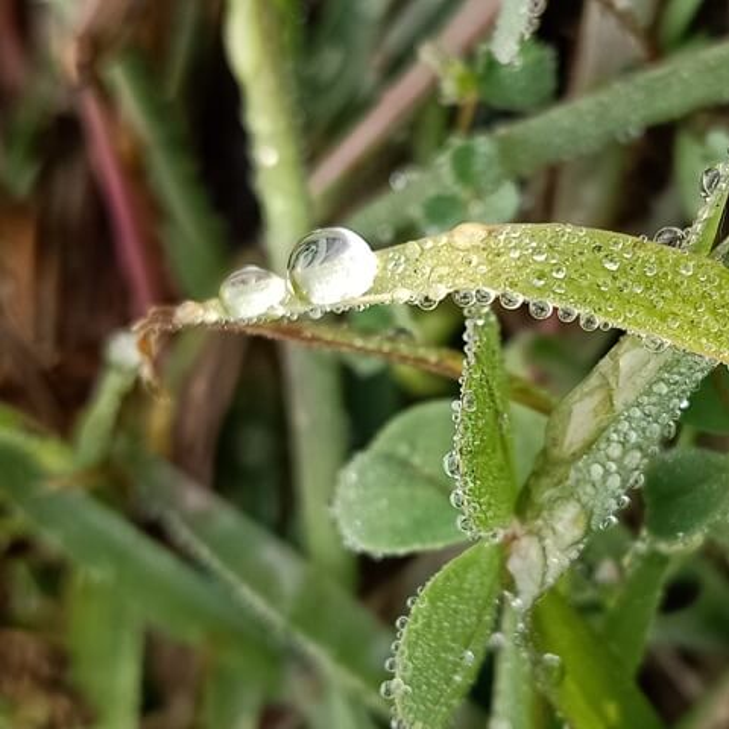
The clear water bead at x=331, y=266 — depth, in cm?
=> ~7 centimetres
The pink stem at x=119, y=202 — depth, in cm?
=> ~11 centimetres
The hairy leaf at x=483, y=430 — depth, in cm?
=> ~7 centimetres
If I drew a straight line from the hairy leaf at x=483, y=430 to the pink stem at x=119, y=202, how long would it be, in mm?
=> ~48 millimetres
